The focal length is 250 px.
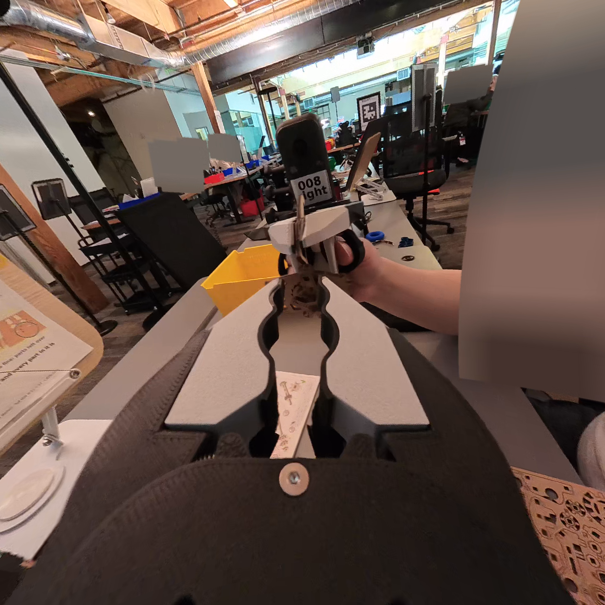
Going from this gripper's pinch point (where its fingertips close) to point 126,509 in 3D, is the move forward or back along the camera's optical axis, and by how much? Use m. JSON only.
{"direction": "back", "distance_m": 0.106}

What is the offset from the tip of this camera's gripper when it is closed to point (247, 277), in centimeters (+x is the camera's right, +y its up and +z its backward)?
(-17.1, 6.5, -64.2)

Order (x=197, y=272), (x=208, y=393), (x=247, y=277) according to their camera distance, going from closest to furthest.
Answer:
1. (x=208, y=393)
2. (x=247, y=277)
3. (x=197, y=272)

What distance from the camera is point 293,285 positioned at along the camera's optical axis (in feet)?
0.506

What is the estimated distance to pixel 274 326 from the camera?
0.351 ft

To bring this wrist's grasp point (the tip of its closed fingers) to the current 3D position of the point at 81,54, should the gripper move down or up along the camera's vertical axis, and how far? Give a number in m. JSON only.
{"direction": "up", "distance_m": 3.990}

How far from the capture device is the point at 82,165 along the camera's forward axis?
4.595 metres

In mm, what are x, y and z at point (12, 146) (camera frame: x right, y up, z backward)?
(-4189, 2253, -3662)

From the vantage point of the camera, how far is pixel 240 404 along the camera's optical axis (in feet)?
0.224

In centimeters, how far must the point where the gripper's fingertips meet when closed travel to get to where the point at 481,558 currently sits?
12.8

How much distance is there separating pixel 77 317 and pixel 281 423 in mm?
349

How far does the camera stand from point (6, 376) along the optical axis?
300 mm

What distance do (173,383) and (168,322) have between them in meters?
0.706

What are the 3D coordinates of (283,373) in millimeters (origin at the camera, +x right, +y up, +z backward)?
(-34, -125, -448)

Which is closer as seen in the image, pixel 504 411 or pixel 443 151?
pixel 504 411

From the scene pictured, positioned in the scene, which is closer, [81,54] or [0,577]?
[0,577]

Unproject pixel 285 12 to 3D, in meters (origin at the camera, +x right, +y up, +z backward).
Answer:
(-0.291, 4.917, -4.308)

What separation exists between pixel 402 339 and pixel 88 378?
7.620 ft

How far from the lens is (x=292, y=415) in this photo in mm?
374

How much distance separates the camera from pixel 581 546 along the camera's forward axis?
212mm

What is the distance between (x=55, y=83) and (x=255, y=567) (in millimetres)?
8123

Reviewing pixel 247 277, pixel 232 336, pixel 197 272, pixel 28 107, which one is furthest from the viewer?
pixel 28 107

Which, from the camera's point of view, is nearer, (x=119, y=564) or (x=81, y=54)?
(x=119, y=564)

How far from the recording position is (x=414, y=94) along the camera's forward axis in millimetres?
1433

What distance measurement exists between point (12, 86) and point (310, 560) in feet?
7.360

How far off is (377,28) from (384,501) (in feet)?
22.237

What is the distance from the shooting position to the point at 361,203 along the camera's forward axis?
0.207 metres
